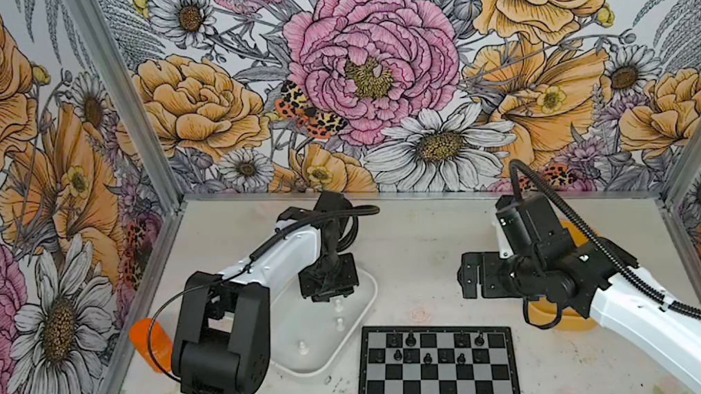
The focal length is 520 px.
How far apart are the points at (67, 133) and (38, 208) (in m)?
0.157
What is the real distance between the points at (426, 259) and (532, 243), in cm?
51.0
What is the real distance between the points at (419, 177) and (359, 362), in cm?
49.9
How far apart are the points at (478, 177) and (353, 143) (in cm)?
31.1
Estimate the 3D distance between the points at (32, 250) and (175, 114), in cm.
43.1
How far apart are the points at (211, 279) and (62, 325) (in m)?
0.471
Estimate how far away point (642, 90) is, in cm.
108.2
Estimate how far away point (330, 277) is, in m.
0.886
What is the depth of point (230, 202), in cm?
126.6
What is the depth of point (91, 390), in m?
0.956
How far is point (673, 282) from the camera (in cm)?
112.2
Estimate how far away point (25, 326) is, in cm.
78.9
